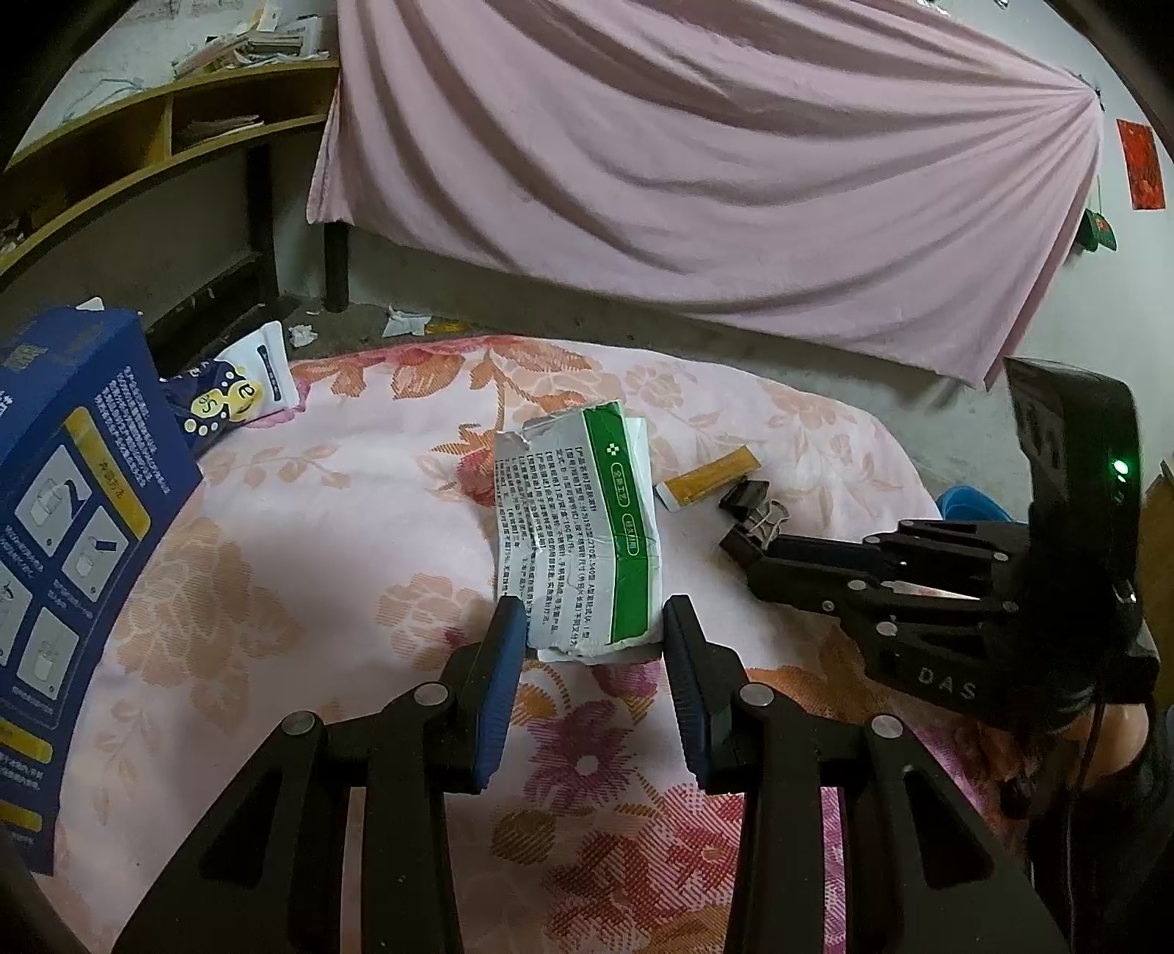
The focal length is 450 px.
wondering how long the green-and-white sachet is -> 0.071 meters.
